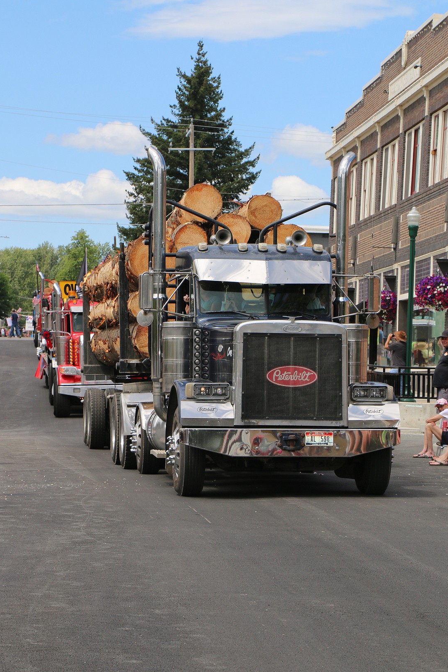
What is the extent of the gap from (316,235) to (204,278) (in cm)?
3614

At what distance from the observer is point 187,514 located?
10.1m

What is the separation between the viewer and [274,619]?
605cm

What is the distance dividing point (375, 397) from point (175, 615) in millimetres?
5671

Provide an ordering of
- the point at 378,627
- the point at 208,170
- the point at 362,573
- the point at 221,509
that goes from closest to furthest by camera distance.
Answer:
the point at 378,627
the point at 362,573
the point at 221,509
the point at 208,170

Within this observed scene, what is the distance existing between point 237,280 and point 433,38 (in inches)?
779

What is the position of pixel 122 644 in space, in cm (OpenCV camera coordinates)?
(-55, 168, 552)

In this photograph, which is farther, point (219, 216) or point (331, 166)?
point (331, 166)

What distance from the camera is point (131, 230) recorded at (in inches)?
2875

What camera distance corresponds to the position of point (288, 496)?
1168 cm

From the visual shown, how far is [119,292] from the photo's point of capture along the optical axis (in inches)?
609

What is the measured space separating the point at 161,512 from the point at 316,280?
364 centimetres

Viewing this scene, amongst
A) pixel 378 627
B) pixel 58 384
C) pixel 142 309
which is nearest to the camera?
pixel 378 627

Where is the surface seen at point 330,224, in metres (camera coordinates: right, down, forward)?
(4.22, -4.42, 40.23)

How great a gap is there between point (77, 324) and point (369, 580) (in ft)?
67.2

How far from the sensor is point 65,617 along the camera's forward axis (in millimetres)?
6069

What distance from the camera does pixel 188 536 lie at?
8.85 meters

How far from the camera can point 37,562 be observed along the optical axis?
766 cm

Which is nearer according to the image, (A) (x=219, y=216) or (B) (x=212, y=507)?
(B) (x=212, y=507)

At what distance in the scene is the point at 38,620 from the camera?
599cm

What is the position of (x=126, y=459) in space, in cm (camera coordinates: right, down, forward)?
(-141, 178, 1466)

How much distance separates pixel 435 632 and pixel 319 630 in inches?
26.2

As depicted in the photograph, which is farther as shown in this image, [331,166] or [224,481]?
[331,166]
